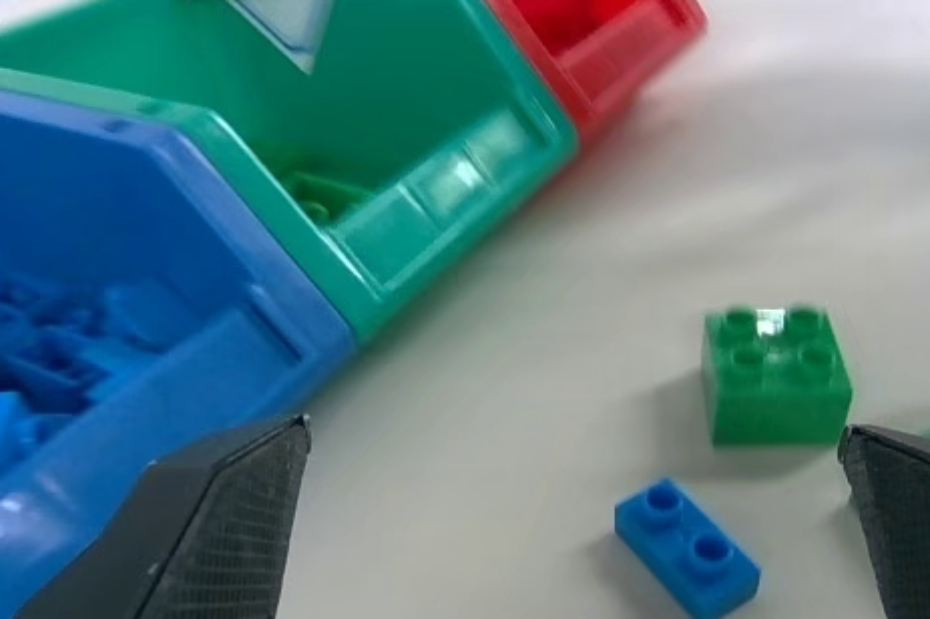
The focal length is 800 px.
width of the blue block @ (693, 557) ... 16 millimeters.
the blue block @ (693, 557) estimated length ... 31 millimeters.
